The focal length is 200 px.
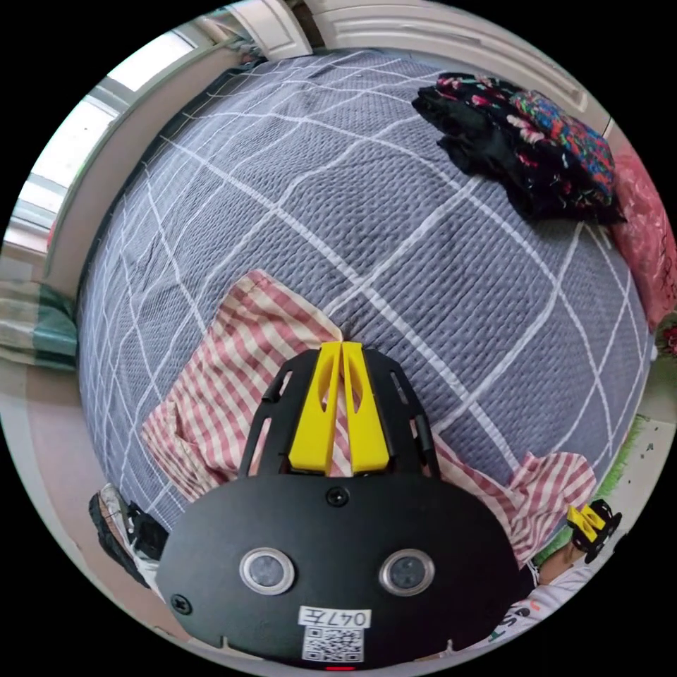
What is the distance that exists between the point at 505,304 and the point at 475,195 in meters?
0.133

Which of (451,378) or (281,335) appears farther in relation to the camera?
(281,335)

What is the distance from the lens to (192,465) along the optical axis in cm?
18.2

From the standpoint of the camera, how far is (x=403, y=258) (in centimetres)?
17.6

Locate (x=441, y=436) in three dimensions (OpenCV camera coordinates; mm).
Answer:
(97, 89, 164)

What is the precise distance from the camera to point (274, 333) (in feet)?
0.642

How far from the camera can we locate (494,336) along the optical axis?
15.6cm

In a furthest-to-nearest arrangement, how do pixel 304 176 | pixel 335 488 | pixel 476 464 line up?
pixel 304 176
pixel 476 464
pixel 335 488

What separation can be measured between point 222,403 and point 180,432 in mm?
96

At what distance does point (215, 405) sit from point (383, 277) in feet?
0.816

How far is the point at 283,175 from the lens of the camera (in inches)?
8.15

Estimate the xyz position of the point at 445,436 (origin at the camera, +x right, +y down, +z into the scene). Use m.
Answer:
(0.101, 0.090, 0.163)

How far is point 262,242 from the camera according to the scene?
0.688 feet

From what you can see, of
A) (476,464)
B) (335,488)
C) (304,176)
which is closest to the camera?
(335,488)

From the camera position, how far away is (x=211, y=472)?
0.576 ft

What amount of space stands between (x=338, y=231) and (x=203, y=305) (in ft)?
0.654

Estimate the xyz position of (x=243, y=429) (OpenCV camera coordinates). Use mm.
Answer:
(-109, 97, 195)

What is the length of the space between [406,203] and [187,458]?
406 millimetres

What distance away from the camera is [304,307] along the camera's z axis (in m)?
0.189

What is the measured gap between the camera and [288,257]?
201mm

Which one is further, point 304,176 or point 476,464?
point 304,176

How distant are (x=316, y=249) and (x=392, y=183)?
12.3cm

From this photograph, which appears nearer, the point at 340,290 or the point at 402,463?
the point at 402,463
